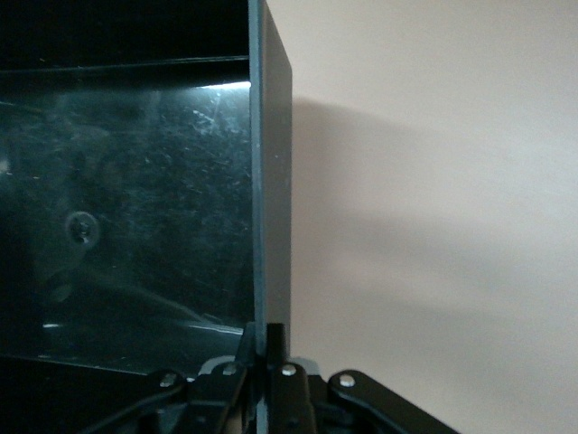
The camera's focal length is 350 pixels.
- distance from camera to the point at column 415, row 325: 31.1 cm
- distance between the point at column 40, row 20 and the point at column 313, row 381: 19.7 cm
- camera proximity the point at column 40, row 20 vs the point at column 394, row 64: the point at column 40, row 20
